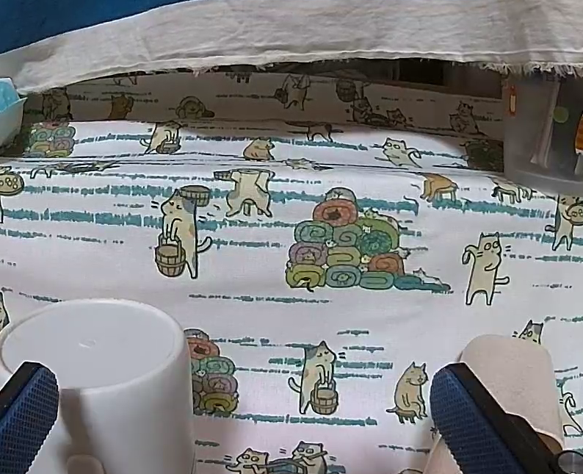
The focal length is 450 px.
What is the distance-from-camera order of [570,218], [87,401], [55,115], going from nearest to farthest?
[87,401], [570,218], [55,115]

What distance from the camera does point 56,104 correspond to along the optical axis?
0.375 meters

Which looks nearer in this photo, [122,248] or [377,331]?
[122,248]

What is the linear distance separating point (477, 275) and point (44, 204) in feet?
0.942

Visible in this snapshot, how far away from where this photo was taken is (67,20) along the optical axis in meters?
0.292

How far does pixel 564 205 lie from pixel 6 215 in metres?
0.380

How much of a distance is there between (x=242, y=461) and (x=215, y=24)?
10.56 inches

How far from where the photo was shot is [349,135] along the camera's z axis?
0.358 meters

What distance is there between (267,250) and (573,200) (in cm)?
22.1

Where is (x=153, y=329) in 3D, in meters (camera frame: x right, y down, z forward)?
(-0.051, 0.035, 0.160)

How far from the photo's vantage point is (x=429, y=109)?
16.10 inches

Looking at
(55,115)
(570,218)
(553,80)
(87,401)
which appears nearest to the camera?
(87,401)

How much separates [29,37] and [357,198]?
0.286 metres

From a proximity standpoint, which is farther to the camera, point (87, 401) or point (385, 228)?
point (385, 228)

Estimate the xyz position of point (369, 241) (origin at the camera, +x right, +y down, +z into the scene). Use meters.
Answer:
(0.048, 0.003, 0.273)

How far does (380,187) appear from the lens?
267 millimetres

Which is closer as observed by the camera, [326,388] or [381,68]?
[326,388]

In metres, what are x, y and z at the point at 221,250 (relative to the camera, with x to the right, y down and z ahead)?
(-0.042, 0.008, 0.267)

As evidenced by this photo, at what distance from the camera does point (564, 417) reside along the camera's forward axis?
0.903 ft

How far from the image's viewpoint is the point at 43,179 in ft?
0.822

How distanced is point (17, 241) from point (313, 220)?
0.630 ft

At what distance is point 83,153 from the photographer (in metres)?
0.323

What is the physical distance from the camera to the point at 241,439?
10.03 inches
